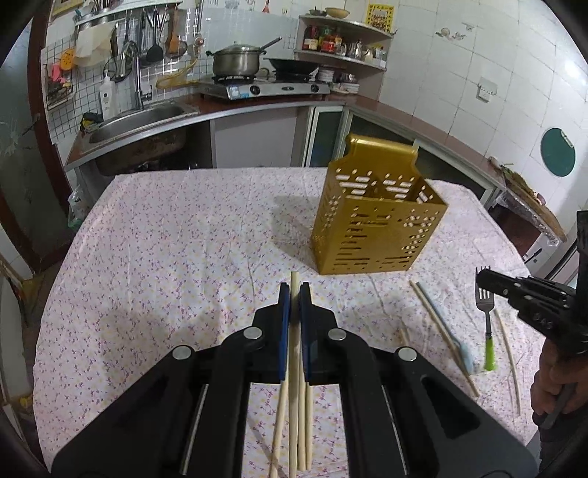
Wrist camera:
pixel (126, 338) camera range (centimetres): 19.2
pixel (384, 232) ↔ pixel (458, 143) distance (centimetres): 147.0
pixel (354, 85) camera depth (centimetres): 155.7
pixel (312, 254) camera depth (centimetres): 32.6
